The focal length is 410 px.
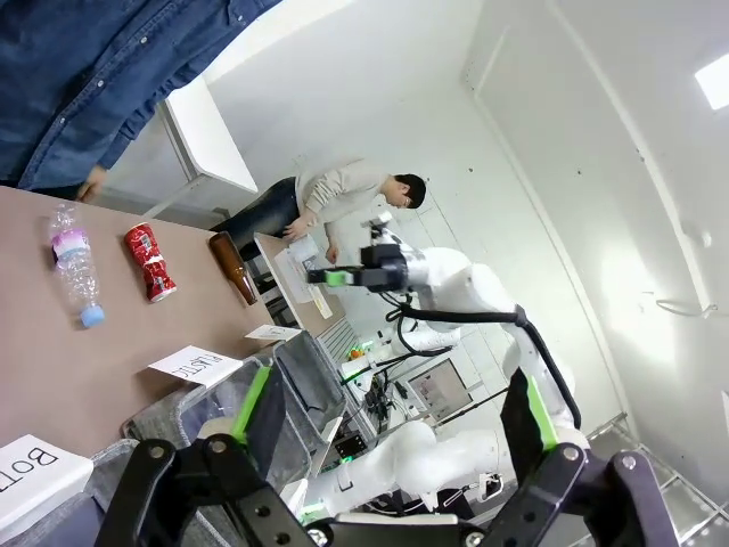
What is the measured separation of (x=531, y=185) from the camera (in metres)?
3.306

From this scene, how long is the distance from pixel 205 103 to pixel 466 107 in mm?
2578

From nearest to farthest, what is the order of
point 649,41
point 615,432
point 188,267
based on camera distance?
1. point 188,267
2. point 649,41
3. point 615,432

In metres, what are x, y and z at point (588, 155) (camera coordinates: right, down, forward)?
(1.409, -0.780, 2.260)

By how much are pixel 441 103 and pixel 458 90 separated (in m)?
0.211

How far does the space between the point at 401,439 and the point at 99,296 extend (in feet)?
2.316

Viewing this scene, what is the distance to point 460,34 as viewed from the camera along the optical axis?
104.30 inches

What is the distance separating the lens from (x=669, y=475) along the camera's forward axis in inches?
85.38

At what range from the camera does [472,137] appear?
345.0cm

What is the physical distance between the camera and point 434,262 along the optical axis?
0.774m

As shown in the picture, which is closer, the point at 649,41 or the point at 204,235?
the point at 204,235

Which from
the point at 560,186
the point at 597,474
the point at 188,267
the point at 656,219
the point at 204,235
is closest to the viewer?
the point at 597,474

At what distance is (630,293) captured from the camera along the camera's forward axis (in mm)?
2471

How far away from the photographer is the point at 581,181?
249.4 cm

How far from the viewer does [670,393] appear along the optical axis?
230.3 centimetres

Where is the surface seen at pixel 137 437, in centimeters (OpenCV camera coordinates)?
(-27.9, 19.4, 42.9)

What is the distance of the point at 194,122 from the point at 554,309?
3118 millimetres

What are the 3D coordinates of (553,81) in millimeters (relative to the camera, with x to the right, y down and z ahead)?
(1180, -1239, 2196)

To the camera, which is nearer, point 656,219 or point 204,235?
point 204,235

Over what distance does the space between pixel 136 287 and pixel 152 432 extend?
0.279 metres

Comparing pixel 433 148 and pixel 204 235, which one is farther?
pixel 433 148

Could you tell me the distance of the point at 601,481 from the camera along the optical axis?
0.089 m

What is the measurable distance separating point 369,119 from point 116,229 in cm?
317.2
